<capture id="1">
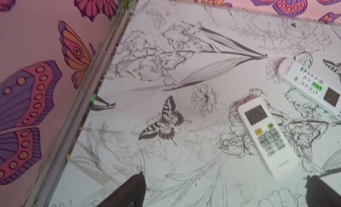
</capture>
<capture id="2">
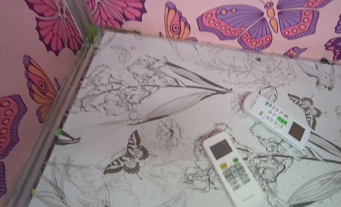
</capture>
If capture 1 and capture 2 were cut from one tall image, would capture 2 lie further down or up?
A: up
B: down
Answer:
A
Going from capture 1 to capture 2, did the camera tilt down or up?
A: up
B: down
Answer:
A
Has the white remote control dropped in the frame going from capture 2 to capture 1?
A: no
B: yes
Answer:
A
